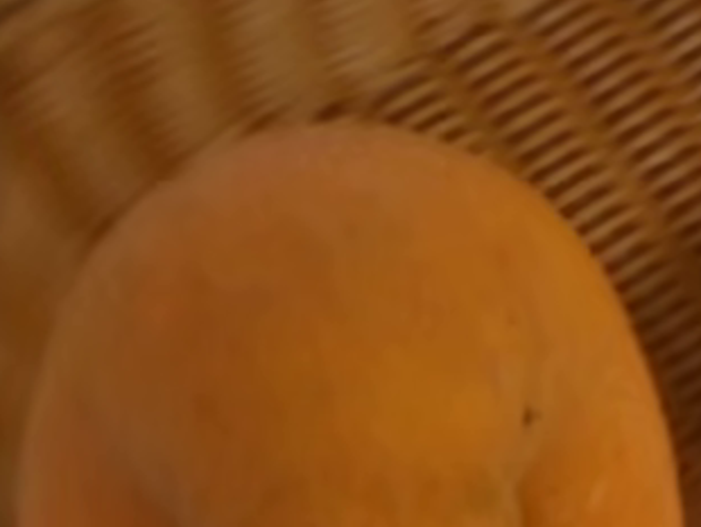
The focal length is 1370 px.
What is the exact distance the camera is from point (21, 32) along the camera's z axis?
0.841 feet

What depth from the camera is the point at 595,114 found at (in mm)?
357

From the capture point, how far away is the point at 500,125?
0.353 m

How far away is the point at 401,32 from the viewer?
0.339m

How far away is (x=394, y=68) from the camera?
346mm

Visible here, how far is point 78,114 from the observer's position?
0.287 metres

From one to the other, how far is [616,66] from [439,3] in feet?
0.171

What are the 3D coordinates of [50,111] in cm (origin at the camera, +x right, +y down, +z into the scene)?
(-6.2, -3.1, 28.1)

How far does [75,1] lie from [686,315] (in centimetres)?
17.6

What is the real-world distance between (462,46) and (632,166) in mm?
53

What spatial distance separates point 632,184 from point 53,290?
0.493 feet

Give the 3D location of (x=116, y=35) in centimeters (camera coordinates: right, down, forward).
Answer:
(-4.8, -4.6, 27.9)

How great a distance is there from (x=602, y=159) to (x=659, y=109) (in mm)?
21

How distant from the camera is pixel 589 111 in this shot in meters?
0.357

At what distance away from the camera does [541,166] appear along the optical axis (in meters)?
0.351

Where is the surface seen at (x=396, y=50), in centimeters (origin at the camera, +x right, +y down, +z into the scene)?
(1.1, -5.3, 34.2)

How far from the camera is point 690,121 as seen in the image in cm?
36.1
